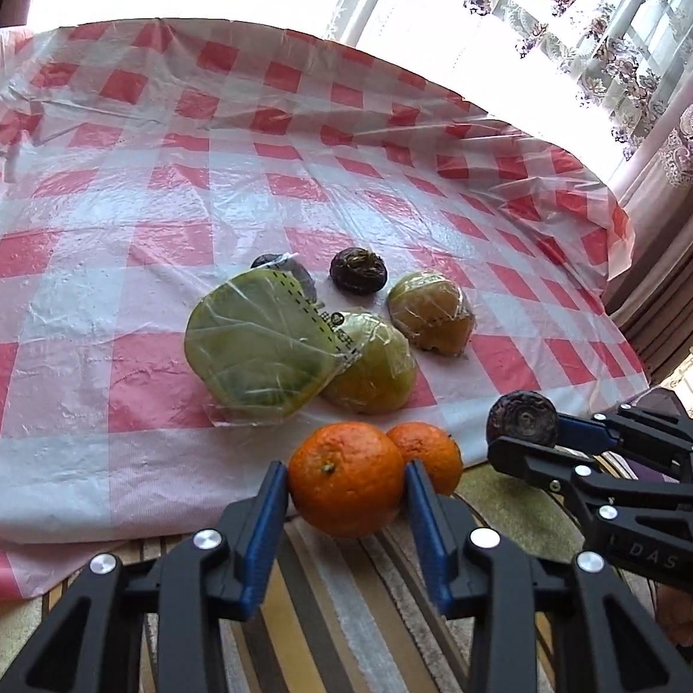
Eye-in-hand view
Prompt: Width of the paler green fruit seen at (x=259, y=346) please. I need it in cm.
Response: 5.3 centimeters, roughly.

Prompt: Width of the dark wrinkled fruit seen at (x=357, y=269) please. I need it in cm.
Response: 3.8 centimeters, roughly.

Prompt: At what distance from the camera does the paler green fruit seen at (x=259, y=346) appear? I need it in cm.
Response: 13.7 centimeters.

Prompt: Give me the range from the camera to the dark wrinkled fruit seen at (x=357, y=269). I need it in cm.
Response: Around 22.4 centimeters.

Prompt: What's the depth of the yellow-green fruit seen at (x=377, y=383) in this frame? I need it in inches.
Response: Estimated at 6.8 inches.

